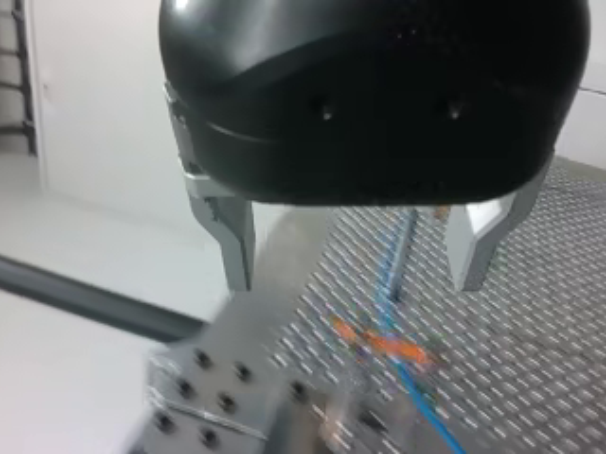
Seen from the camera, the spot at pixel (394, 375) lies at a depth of 0.4 m.
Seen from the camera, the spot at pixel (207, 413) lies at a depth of 0.4 m.
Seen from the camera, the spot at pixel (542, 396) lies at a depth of 0.4 m.
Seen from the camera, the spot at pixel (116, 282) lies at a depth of 1.6 m.
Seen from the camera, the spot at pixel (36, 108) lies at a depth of 1.7 m.
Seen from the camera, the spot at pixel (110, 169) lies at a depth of 1.8 m.
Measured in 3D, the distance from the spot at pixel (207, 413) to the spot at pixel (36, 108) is 1.6 m.
